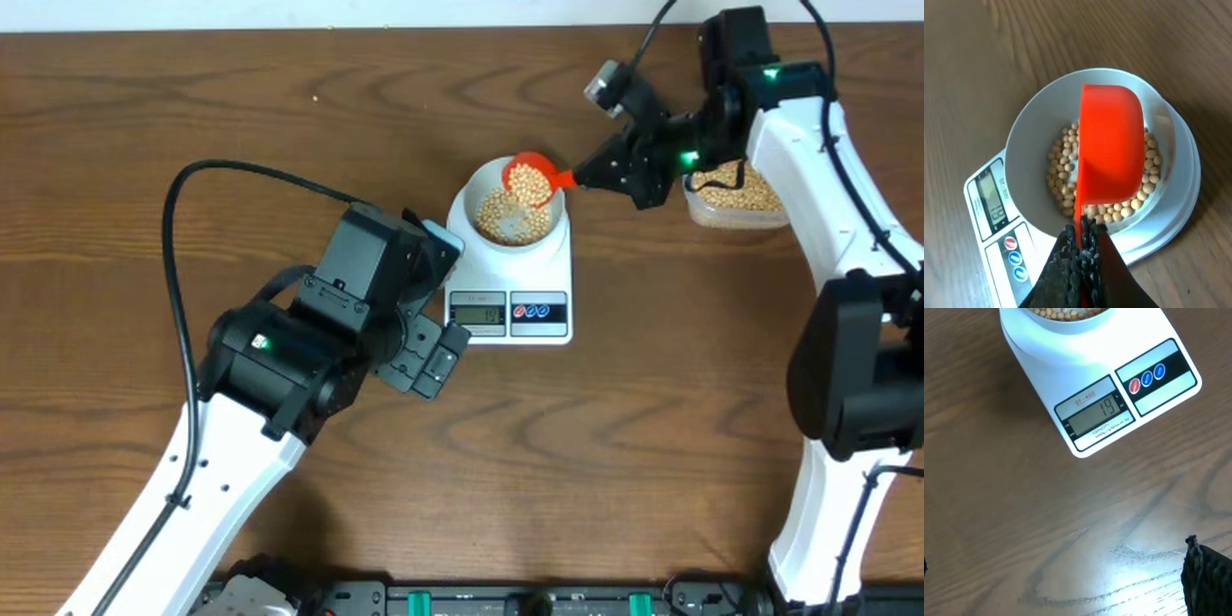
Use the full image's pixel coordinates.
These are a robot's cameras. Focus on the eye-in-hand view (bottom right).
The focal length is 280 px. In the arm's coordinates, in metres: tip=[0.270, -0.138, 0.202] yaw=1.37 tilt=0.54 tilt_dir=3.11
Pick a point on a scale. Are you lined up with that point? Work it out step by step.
Scale: pixel (1122, 398)
Going straight down, the gripper lands at: (1073, 508)
Gap right in the picture ≈ 0.051 m
Gap up in the picture ≈ 0.114 m
Picture right, in the arm's axes = (cos(yaw), sin(yaw)) = (cos(1.37), sin(1.37)) = (0.199, 0.980)
Picture up, in the arm's axes = (-sin(yaw), cos(yaw)) = (-0.980, 0.199)
Move = gap right × picture right + gap up × picture up = 0.051 × (0.199, 0.980) + 0.114 × (-0.980, 0.199) = (-0.102, 0.073) m
Target = tip + move = (0.270, -0.138) + (-0.102, 0.073) = (0.168, -0.065) m
Length of the move = √((-0.102)² + 0.073²) = 0.125 m
Lined up (within 0.02 m)? 0.125 ≥ 0.02, so no
